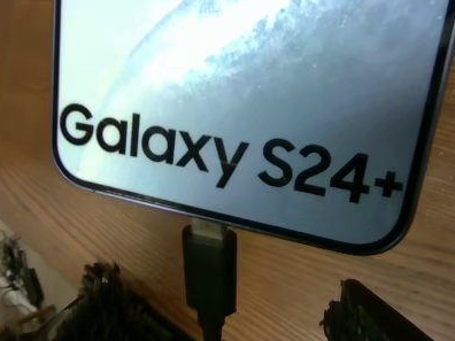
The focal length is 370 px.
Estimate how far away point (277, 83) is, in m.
0.06
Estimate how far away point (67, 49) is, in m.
0.08
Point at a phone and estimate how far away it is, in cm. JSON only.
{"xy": [251, 68], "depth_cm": 6.5}
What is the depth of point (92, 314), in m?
0.07
